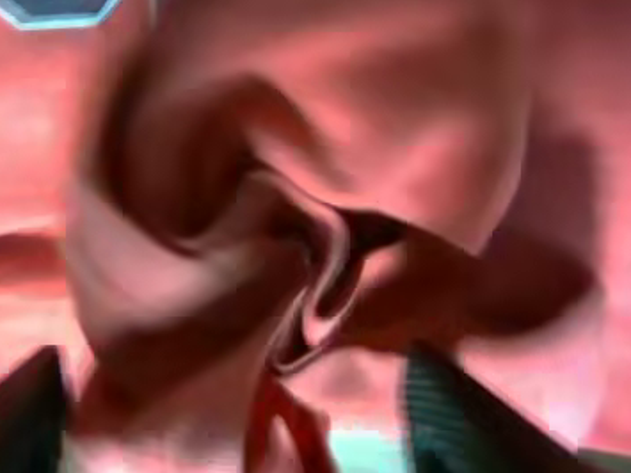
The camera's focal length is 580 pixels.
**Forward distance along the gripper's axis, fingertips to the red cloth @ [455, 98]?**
Approx. 3.4 centimetres.

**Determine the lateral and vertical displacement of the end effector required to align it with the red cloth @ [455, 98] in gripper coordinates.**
It's 4.2 centimetres to the right and 4.0 centimetres up in the gripper's frame.

